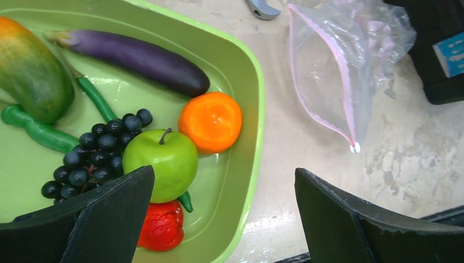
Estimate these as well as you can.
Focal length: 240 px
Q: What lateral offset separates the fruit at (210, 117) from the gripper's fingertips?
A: left by 2.2 cm
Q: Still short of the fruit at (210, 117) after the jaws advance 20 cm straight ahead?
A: no
